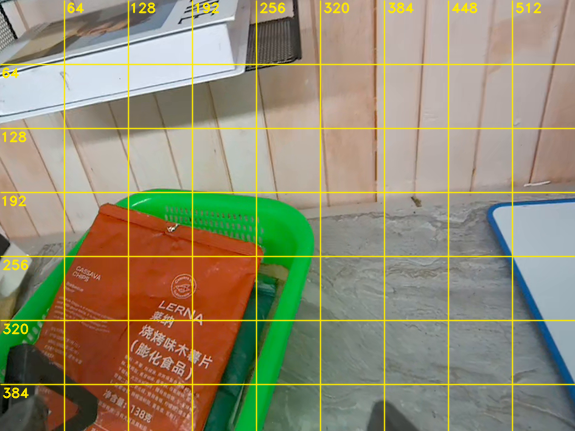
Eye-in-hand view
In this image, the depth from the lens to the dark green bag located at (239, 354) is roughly 0.38 metres.
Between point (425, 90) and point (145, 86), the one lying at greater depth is point (425, 90).
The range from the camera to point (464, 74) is 0.50 metres.
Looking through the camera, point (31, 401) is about 0.08 metres away.
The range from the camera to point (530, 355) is 0.42 metres.
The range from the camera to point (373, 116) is 0.53 metres.
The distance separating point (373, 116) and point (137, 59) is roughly 0.30 metres.
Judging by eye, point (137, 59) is 0.34 metres from the camera.
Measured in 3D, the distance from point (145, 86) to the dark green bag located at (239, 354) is 0.25 metres.
